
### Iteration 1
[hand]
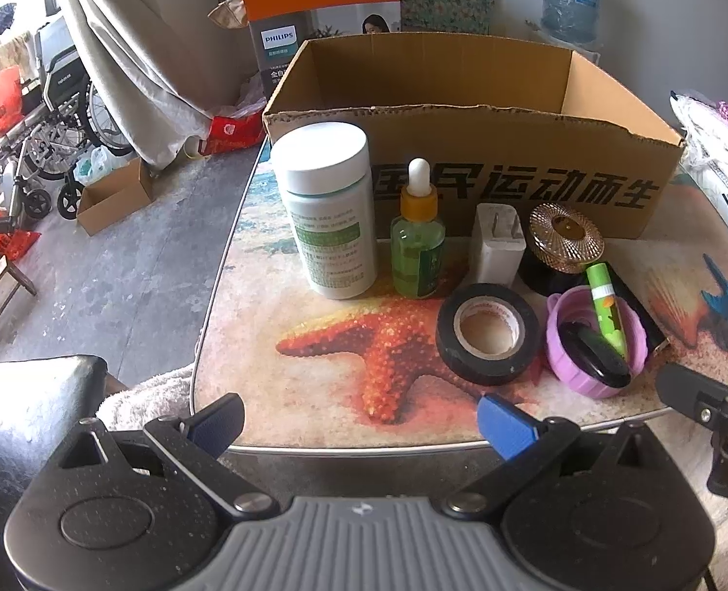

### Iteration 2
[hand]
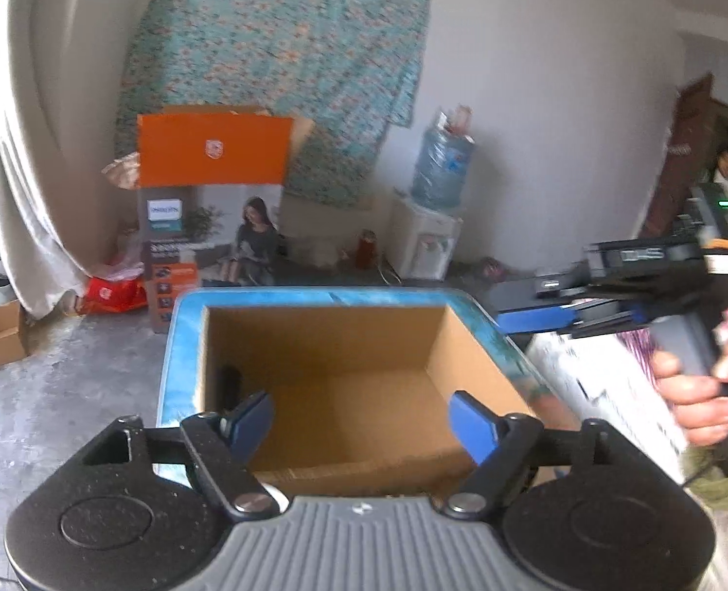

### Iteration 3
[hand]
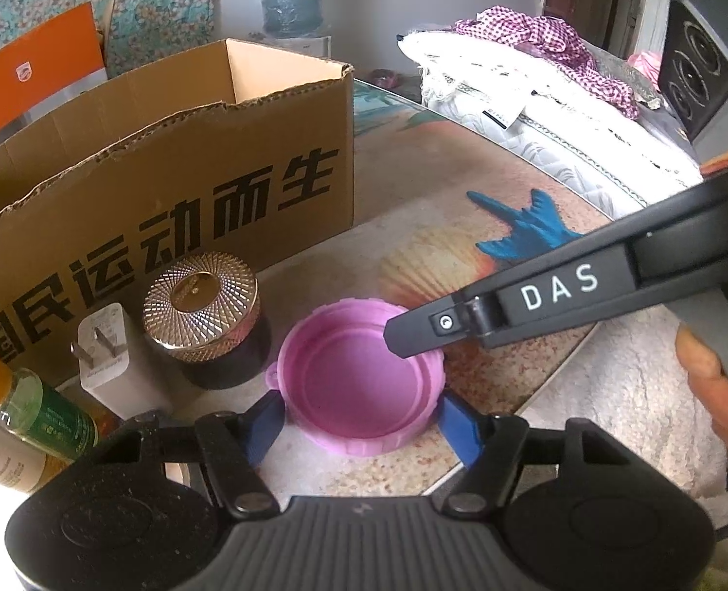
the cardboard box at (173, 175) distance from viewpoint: 141 mm
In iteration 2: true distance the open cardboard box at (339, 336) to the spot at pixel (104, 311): 1159 mm
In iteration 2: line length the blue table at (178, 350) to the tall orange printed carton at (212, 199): 658 mm
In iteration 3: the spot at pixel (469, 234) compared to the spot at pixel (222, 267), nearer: the spot at pixel (222, 267)
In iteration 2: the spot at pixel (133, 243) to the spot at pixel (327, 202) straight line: 945 mm
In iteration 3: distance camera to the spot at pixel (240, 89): 293 mm
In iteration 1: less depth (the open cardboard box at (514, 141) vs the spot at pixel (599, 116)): the open cardboard box at (514, 141)
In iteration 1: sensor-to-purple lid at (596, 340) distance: 187 mm
